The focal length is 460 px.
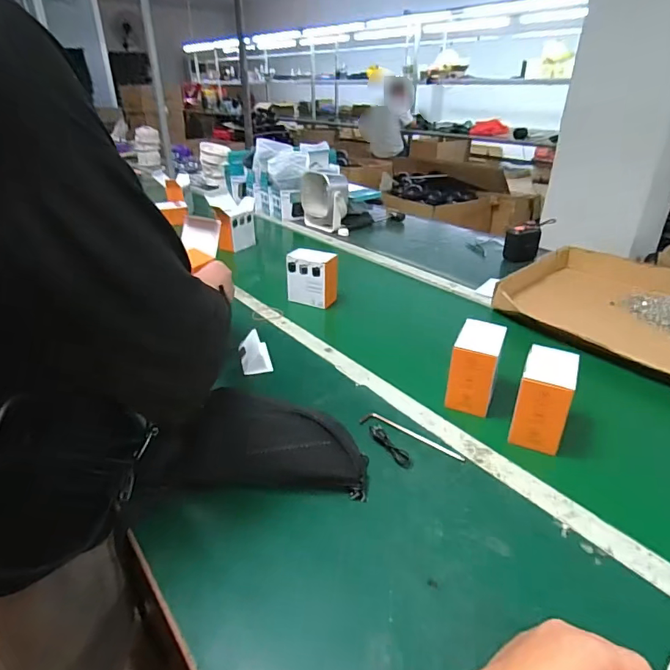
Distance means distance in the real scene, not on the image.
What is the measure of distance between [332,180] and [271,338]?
0.799m

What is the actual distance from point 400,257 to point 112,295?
3.155ft

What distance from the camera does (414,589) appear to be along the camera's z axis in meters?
0.461

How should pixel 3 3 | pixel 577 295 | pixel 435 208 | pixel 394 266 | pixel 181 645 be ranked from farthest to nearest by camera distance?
1. pixel 435 208
2. pixel 394 266
3. pixel 577 295
4. pixel 181 645
5. pixel 3 3

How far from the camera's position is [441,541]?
50.6 cm

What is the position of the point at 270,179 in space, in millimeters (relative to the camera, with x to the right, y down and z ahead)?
(-236, -570, 1675)

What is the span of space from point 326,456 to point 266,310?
521 millimetres

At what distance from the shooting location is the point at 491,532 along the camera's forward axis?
0.515m

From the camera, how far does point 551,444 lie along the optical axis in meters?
0.618

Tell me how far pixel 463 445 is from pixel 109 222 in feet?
1.715

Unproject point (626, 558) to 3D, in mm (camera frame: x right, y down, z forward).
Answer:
(312, 240, 490)

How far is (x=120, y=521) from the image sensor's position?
1.808 ft

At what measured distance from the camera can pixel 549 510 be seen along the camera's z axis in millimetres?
548

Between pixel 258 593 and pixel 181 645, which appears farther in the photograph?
pixel 258 593

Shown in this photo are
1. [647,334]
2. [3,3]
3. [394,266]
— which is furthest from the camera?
[394,266]

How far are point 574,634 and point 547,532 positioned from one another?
19.6cm

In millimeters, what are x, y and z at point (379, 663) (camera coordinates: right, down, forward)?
(39, 288, 400)

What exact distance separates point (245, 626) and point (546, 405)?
44.1cm

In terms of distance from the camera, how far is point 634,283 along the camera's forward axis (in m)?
1.070

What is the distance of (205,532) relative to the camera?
51.0cm

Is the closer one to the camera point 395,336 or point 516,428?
point 516,428

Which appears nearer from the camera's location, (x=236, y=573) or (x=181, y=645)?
(x=181, y=645)

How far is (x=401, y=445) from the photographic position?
633mm
